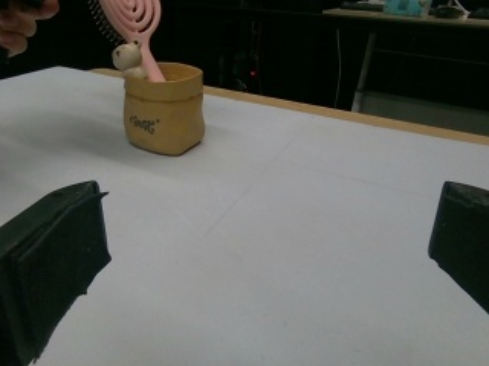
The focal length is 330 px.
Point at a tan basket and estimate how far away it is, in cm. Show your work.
Position in the image: (162, 110)
Endpoints: (124, 109), (200, 109)
Span in pixels = 200 - 124 = 76 px
Real span ~ 7.6 cm
Distance from the camera = focal length * real span / span in pixels = 330 * 7.6 / 76 = 33.0 cm
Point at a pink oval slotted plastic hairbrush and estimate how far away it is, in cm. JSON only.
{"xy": [133, 16], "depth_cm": 31.3}
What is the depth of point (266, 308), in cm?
18.6
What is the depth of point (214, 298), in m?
0.191
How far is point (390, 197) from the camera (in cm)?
28.3
